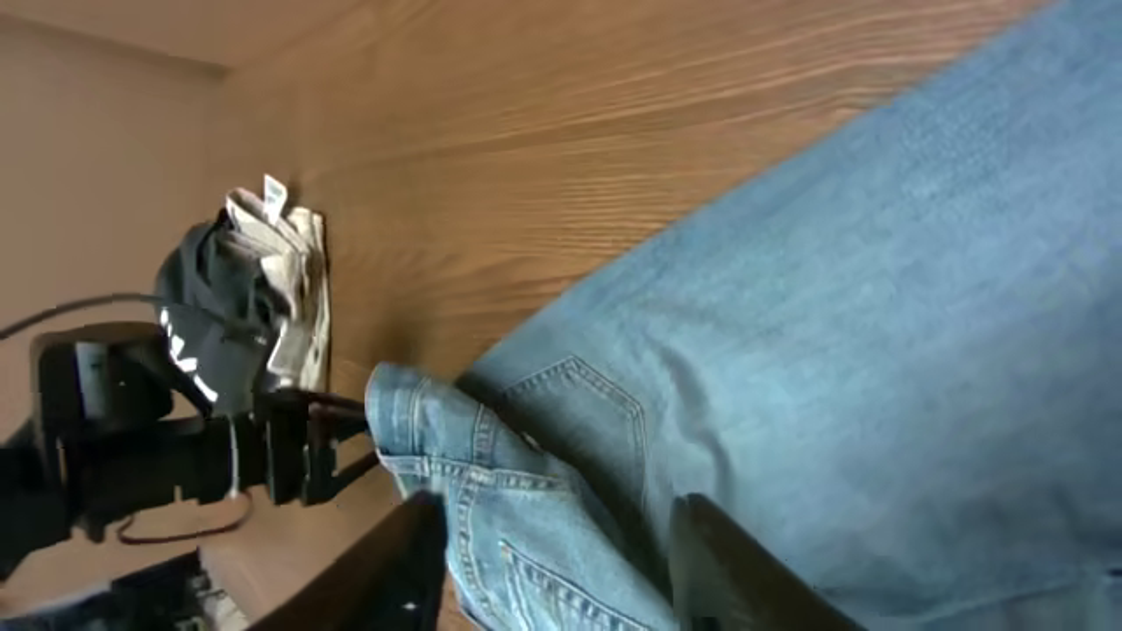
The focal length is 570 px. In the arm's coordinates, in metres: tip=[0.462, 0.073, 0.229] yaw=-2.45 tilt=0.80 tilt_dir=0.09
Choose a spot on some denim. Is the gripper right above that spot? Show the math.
Denim: at (831, 361)
Going straight down, the gripper lands at: (871, 383)
Error right in the image ~ -0.019 m
Error up in the image ~ 0.009 m
Image right, in the arm's axes = (cos(yaw), sin(yaw)) = (cos(-2.45), sin(-2.45)) = (-0.770, -0.638)
Image up, in the arm's axes = (-sin(yaw), cos(yaw)) = (0.638, -0.770)
Move = error right * image right + error up * image up = -0.019 * (-0.770, -0.638) + 0.009 * (0.638, -0.770) = (0.020, 0.005) m
New position = tip + move = (0.462, 0.073) + (0.020, 0.005) = (0.482, 0.078) m
Distance to move = sqrt(0.020**2 + 0.005**2) = 0.021 m
Lined up (within 0.02 m)? 0.021 >= 0.02, so no
